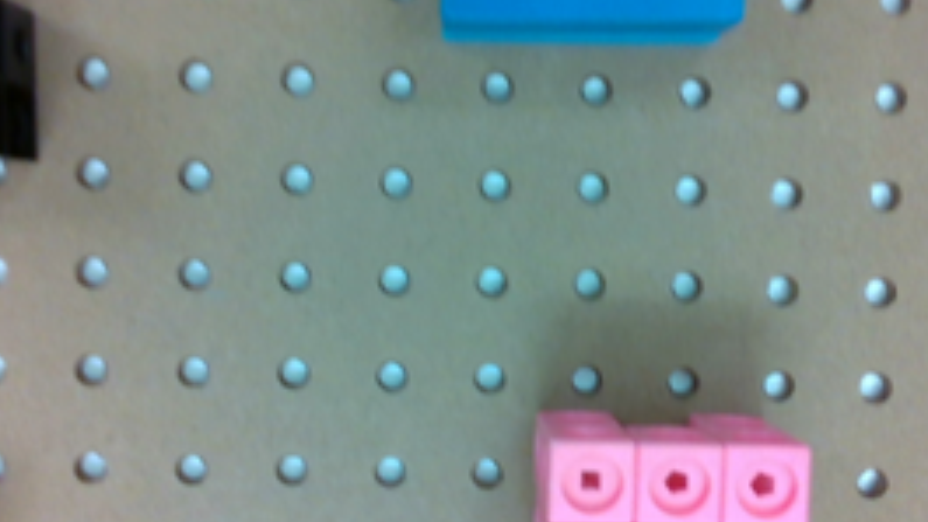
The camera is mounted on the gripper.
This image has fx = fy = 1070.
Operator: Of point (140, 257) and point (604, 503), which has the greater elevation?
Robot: point (604, 503)
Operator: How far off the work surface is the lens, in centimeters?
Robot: 27.8 cm
